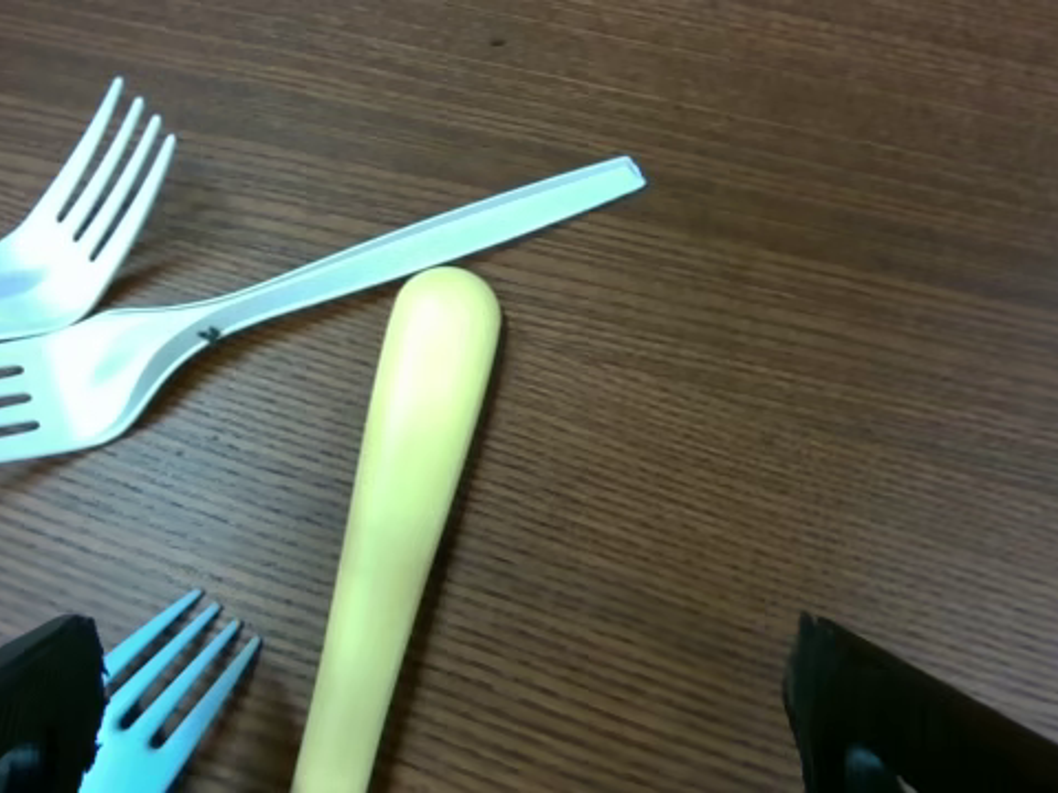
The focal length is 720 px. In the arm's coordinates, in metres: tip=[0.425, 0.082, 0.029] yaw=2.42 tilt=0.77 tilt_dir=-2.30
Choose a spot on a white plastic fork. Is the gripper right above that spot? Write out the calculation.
White plastic fork: at (23, 287)
Going straight down, the gripper lands at: (442, 646)
Offset right in the picture: about -0.088 m
Offset up in the picture: about 0.071 m
Picture right, in the arm's axes = (cos(yaw), sin(yaw)) = (cos(2.42), sin(2.42)) = (-0.751, 0.661)
Picture up, in the arm's axes = (-sin(yaw), cos(yaw)) = (-0.661, -0.751)
Move = offset right * picture right + offset up * picture up = -0.088 * (-0.751, 0.661) + 0.071 * (-0.661, -0.751) = (0.019, -0.111) m
Goal = tip + move = (0.425, 0.082) + (0.019, -0.111) = (0.444, -0.029) m
Distance to move = sqrt(0.019^2 + (-0.111)^2) = 0.113 m
Lined up (within 0.02 m)? 0.113 >= 0.02, so no
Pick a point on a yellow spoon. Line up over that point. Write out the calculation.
Yellow spoon: at (444, 322)
Going straight down, the gripper lands at: (442, 646)
Offset right in the picture: about 0.000 m
Offset up in the picture: about 0.063 m
Picture right, in the arm's axes = (cos(yaw), sin(yaw)) = (cos(2.42), sin(2.42)) = (-0.751, 0.661)
Picture up, in the arm's axes = (-sin(yaw), cos(yaw)) = (-0.661, -0.751)
Move = offset right * picture right + offset up * picture up = 0.000 * (-0.751, 0.661) + 0.063 * (-0.661, -0.751) = (-0.042, -0.047) m
Goal = tip + move = (0.425, 0.082) + (-0.042, -0.047) = (0.383, 0.035) m
Distance to move = sqrt((-0.042)^2 + (-0.047)^2) = 0.063 m
Already lined up (within 0.02 m)? 0.063 >= 0.02, so no
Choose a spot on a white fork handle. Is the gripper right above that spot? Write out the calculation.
White fork handle: at (538, 205)
Going straight down, the gripper lands at: (442, 646)
Offset right in the picture: about 0.022 m
Offset up in the picture: about 0.095 m
Picture right, in the arm's axes = (cos(yaw), sin(yaw)) = (cos(2.42), sin(2.42)) = (-0.751, 0.661)
Picture up, in the arm's axes = (-sin(yaw), cos(yaw)) = (-0.661, -0.751)
Move = offset right * picture right + offset up * picture up = 0.022 * (-0.751, 0.661) + 0.095 * (-0.661, -0.751) = (-0.079, -0.057) m
Goal = tip + move = (0.425, 0.082) + (-0.079, -0.057) = (0.346, 0.025) m
Distance to move = sqrt((-0.079)^2 + (-0.057)^2) = 0.097 m
Lined up (within 0.02 m)? 0.097 >= 0.02, so no
